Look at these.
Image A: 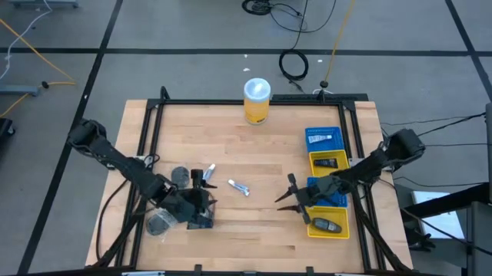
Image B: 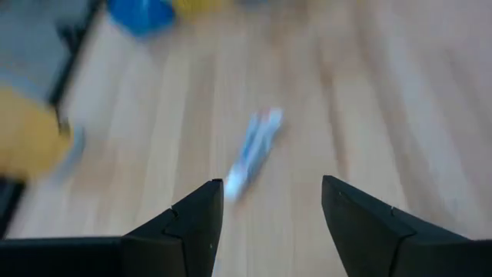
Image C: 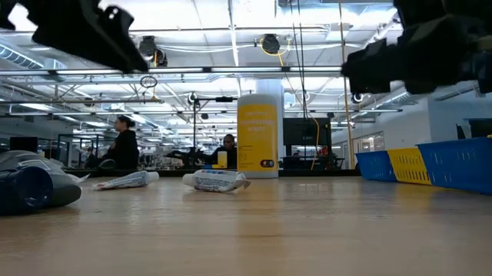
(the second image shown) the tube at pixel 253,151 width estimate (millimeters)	29
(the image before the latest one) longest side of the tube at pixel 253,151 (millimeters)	117
